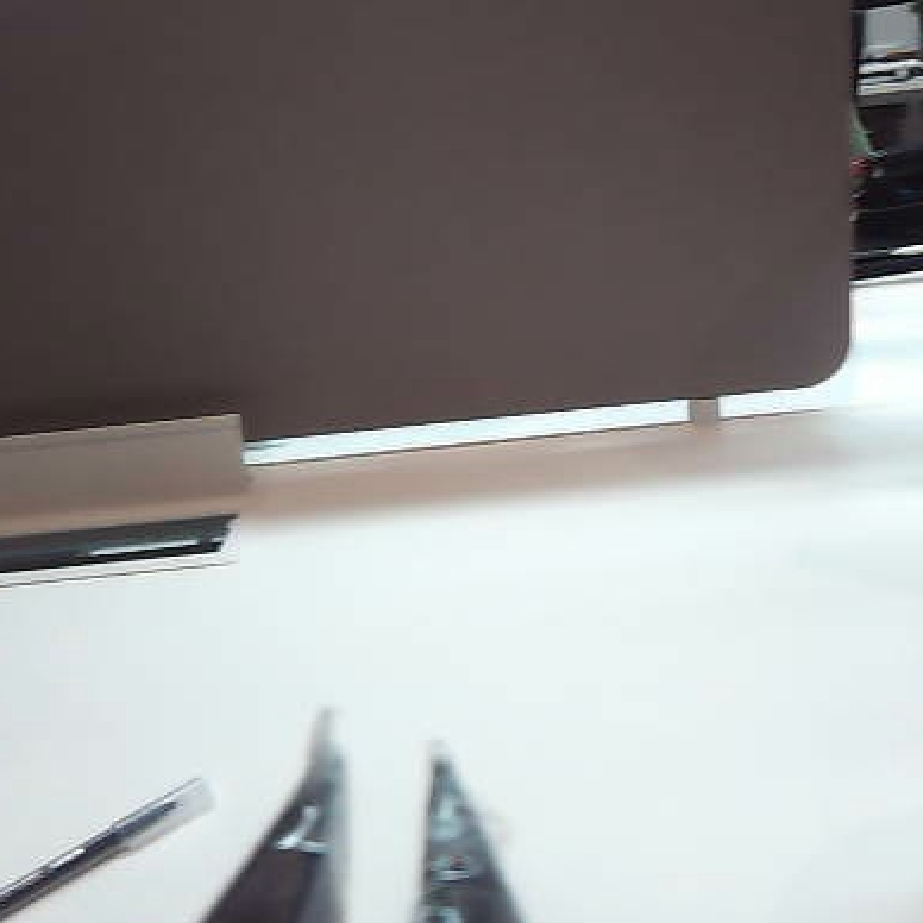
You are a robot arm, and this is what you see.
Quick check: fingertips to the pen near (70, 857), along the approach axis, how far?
17.4 cm

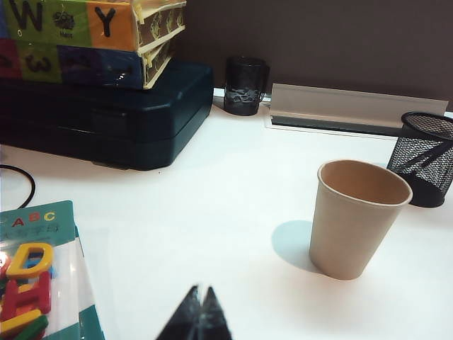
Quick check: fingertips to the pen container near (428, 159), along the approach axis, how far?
28.6 cm

